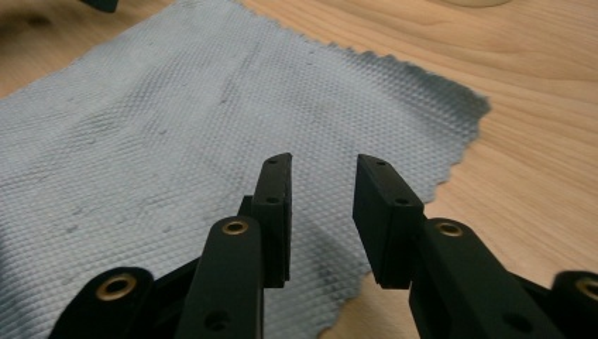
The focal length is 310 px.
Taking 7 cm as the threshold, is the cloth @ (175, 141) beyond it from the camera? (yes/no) yes
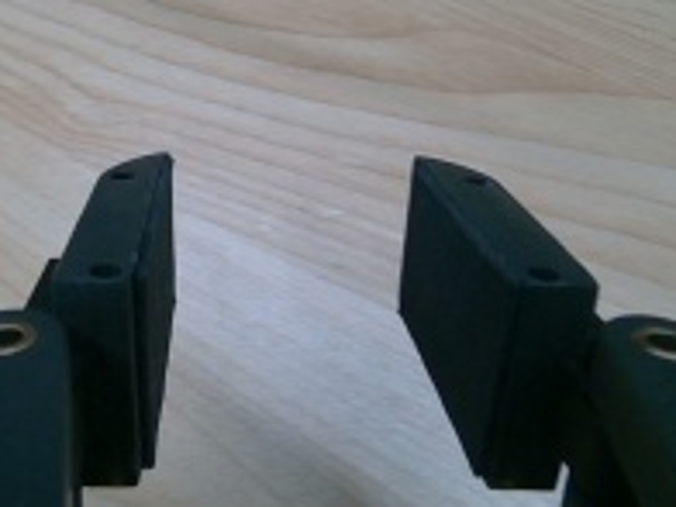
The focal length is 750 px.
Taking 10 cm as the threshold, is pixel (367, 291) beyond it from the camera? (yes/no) yes
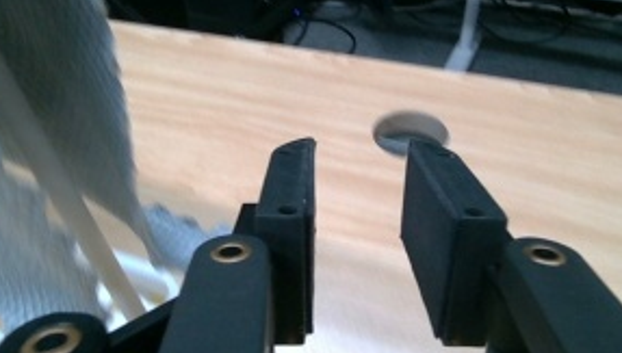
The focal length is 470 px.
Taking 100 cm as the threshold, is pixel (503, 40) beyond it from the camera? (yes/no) yes
